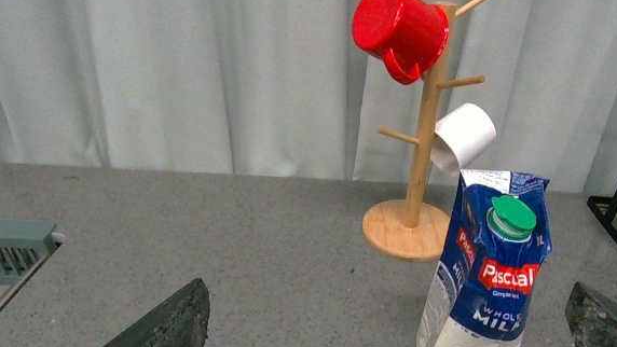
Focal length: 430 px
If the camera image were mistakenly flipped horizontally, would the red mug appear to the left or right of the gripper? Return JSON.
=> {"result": "left"}
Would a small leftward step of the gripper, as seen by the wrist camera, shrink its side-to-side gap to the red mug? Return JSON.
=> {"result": "no"}
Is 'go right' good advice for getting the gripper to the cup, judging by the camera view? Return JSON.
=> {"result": "yes"}
